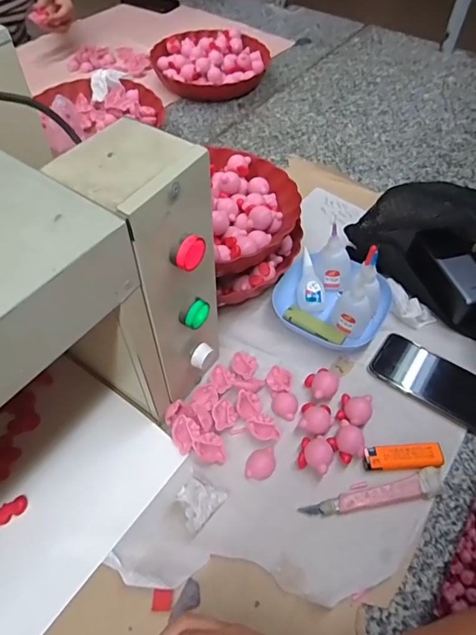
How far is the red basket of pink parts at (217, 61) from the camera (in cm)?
94.2
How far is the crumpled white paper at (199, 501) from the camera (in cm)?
42.3
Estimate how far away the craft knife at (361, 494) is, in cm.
43.9
